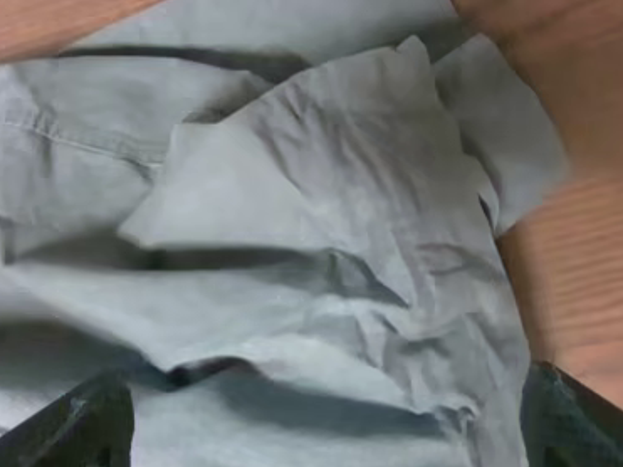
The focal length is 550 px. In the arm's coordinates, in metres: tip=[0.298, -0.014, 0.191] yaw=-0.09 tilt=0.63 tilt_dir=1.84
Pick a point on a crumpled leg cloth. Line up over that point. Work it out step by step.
Crumpled leg cloth: pixel (293, 229)
Going straight down, the gripper lands at: (411, 338)
Gap right in the image: about -0.055 m
Gap up in the image: about 0.050 m
Image right, in the arm's axes = (cos(yaw), sin(yaw)) = (cos(-0.09), sin(-0.09)) = (0.996, -0.090)
Image up, in the arm's axes = (-sin(yaw), cos(yaw)) = (0.090, 0.996)
Move = gap right * image right + gap up * image up = -0.055 * (0.996, -0.090) + 0.050 * (0.090, 0.996) = (-0.050, 0.055) m
Target = tip + move = (0.298, -0.014) + (-0.050, 0.055) = (0.248, 0.041) m
Length of the move = sqrt((-0.050)^2 + 0.055^2) = 0.074 m
Lined up already (within 0.02 m)? 0.074 >= 0.02, so no
